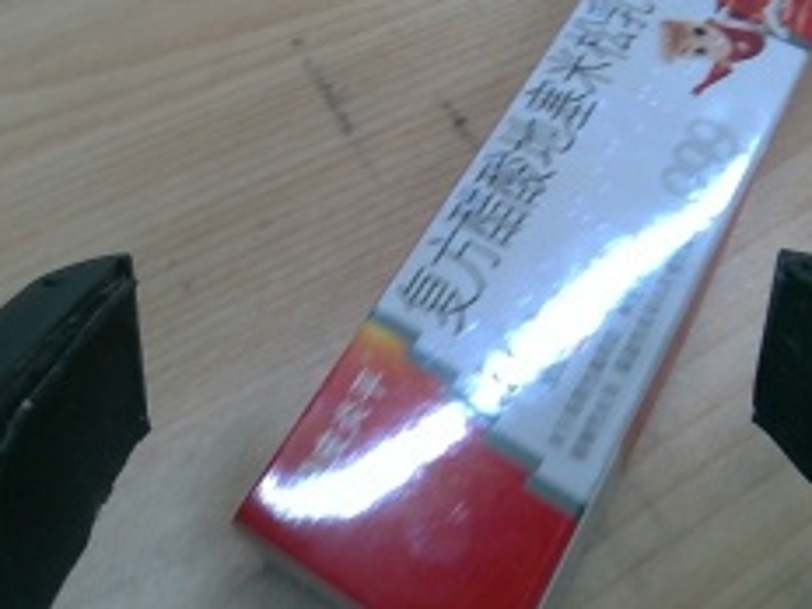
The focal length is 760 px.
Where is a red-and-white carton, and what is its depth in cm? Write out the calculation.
Position in the image: (572, 285)
Edges: (455, 187), (680, 337)
Apparent span = sqrt((680 - 455)^2 + (337 - 187)^2) = 270 px
Physical span: about 4.0 cm
Depth = focal length * physical span / apparent span = 760 * 4.0 / 270 = 11.3 cm
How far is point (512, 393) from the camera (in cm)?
10.5
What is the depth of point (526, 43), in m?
0.163
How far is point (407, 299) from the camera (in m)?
0.112
